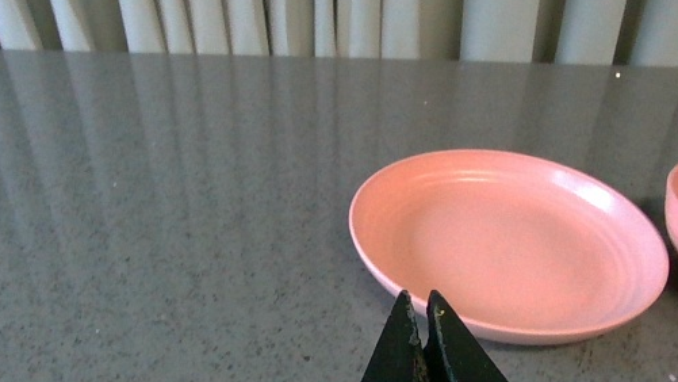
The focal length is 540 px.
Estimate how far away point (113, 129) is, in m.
0.508
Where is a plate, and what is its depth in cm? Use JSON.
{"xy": [539, 252], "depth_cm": 35.1}
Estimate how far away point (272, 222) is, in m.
0.383
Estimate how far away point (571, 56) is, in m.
0.717
